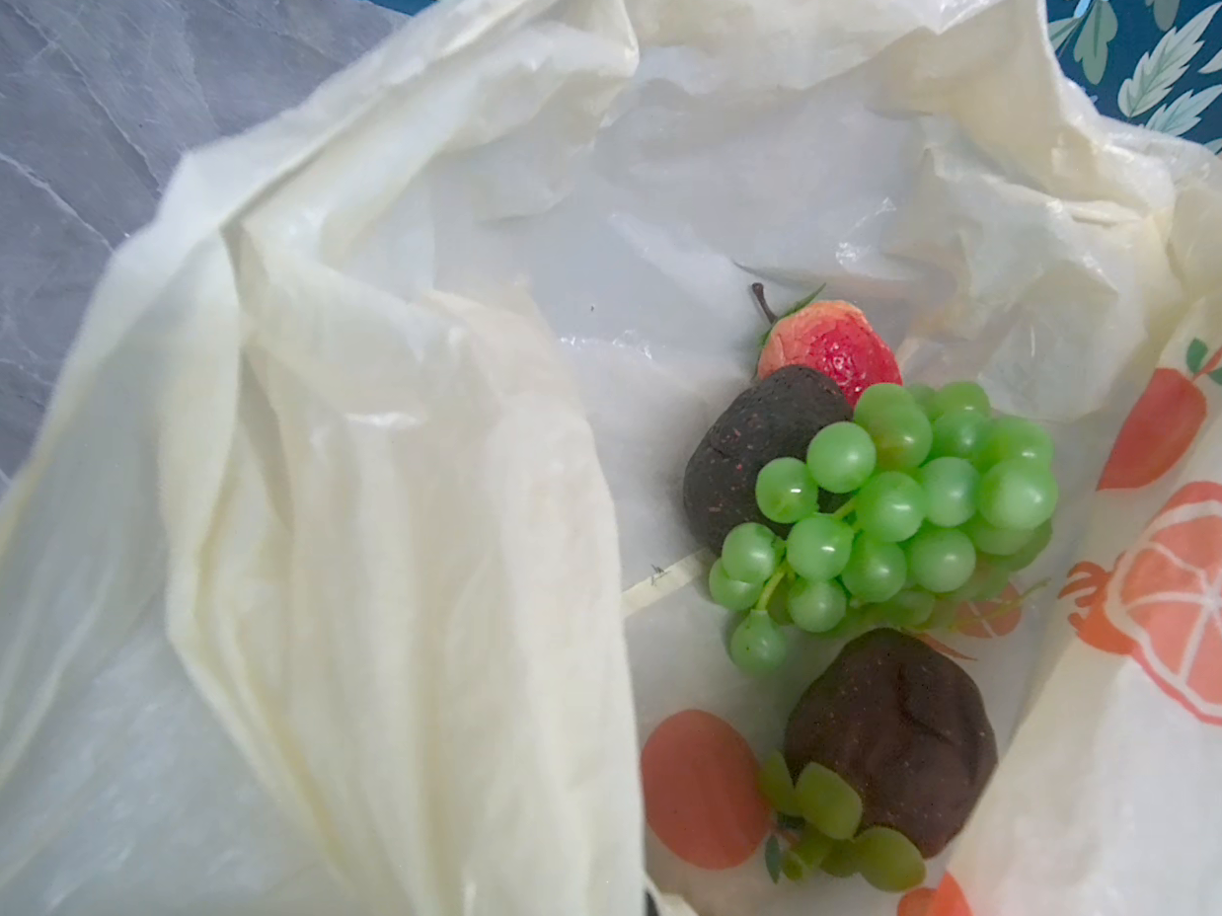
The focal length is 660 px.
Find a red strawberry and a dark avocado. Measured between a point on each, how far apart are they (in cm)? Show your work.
Red strawberry: pixel (831, 341), depth: about 25.7 cm
Dark avocado: pixel (749, 456), depth: about 21.5 cm
Offset in the image plane: about 6.1 cm
Depth offset = 25.7 - 21.5 = 4.2 cm
Total distance = sqrt(offset in the image plane^2 + depth offset^2) = sqrt(6.1^2 + 4.2^2) = 7.4 cm
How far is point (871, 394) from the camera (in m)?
0.20
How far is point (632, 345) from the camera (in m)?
0.28
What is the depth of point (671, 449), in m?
0.26
